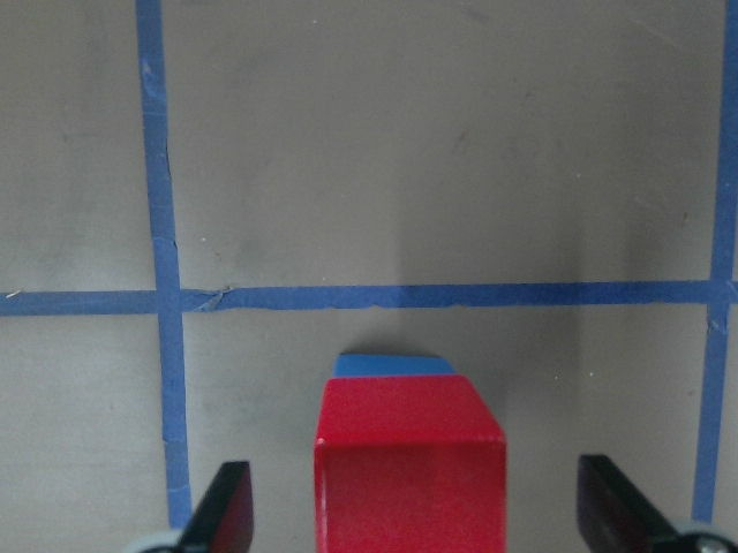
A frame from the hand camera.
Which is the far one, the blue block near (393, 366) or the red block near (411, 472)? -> The blue block.
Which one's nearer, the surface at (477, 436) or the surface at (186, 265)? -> The surface at (477, 436).
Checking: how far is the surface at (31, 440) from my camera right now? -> 231 millimeters.
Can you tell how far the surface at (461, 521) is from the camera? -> 142 millimeters.
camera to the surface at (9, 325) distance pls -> 224 millimeters.
